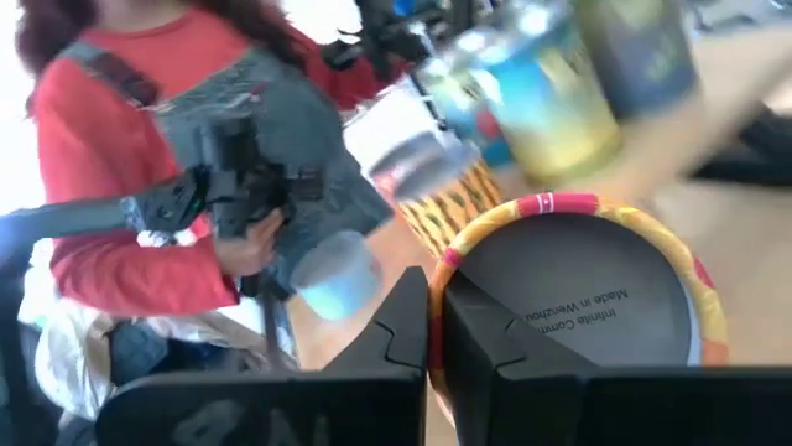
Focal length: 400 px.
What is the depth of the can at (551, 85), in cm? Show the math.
Physical span ~ 6.6 cm
Edge pixels: (492, 110), (593, 69)
Span in the image = sqrt((593 - 492)**2 + (110 - 69)**2) = 109 px
Distance = focal length * physical span / span in the image = 400 * 6.6 / 109 = 24.2 cm
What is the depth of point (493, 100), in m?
0.25
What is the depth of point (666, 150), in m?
0.24
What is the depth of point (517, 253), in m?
0.11
